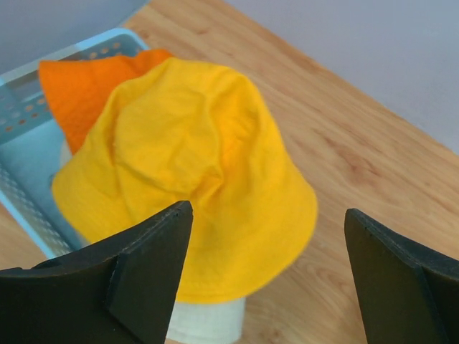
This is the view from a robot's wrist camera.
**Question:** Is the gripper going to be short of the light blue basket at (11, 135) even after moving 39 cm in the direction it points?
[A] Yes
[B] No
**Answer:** [B]

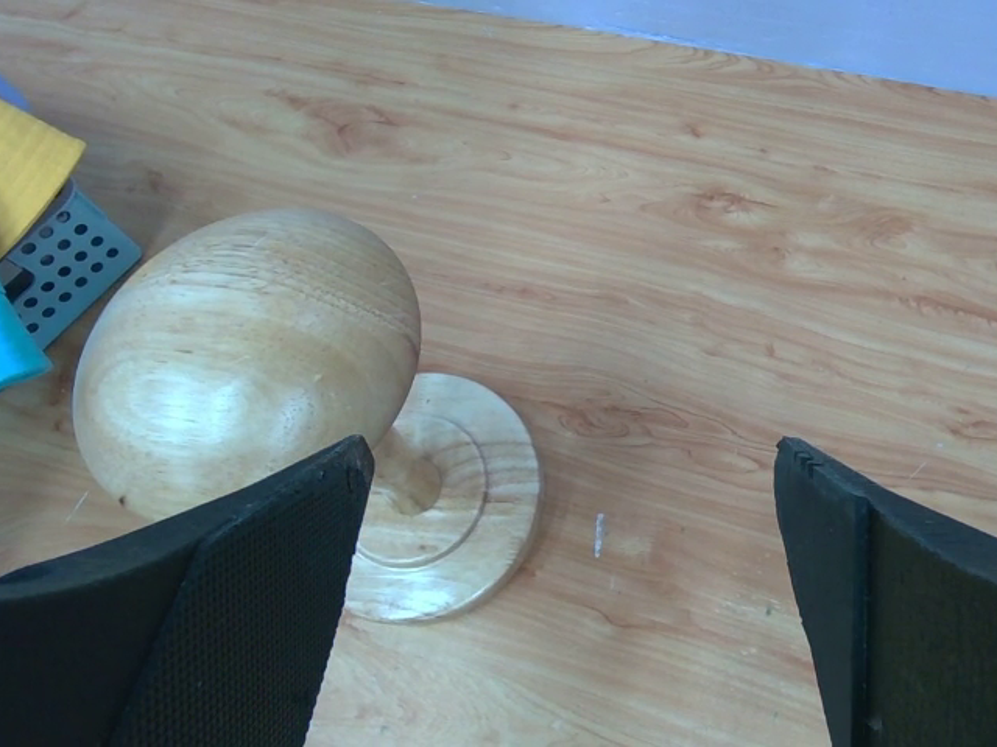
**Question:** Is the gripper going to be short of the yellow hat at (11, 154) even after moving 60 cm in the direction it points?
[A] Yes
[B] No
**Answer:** [B]

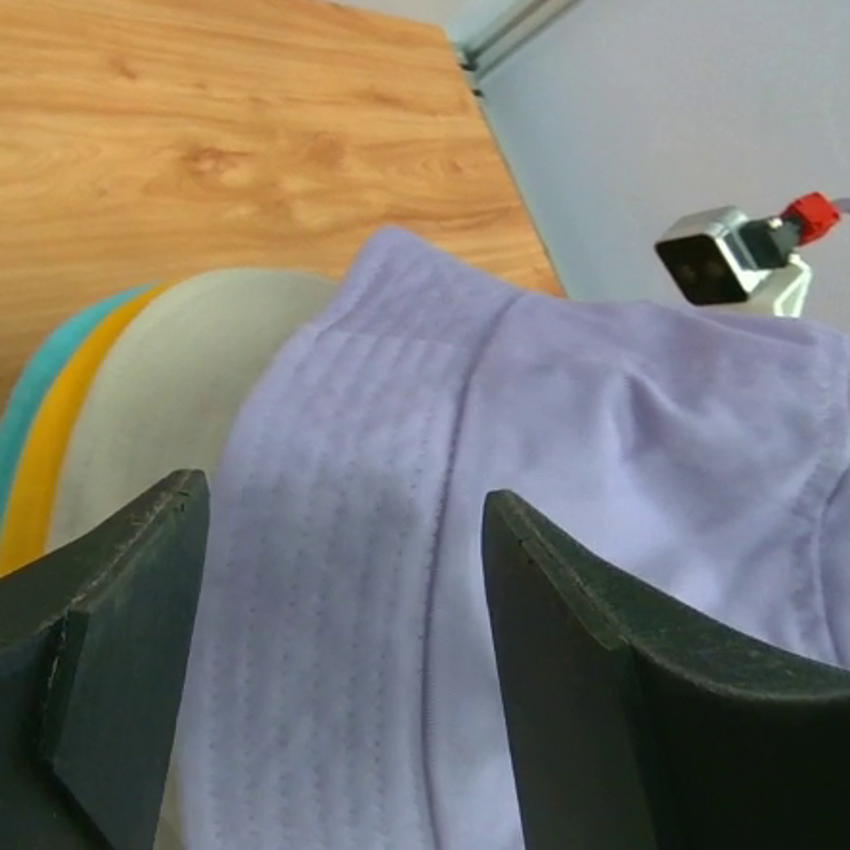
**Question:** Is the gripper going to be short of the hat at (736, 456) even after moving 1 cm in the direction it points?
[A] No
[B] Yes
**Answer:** [B]

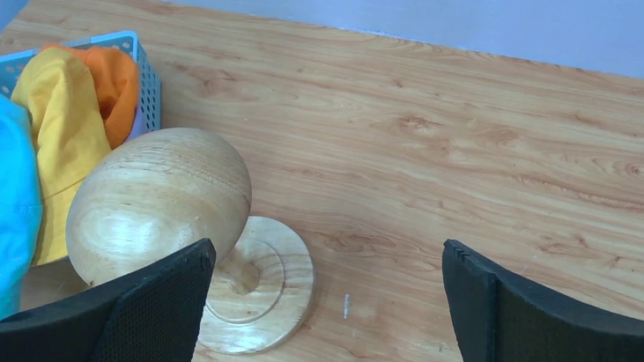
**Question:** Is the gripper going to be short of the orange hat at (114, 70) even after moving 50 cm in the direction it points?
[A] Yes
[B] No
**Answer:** [B]

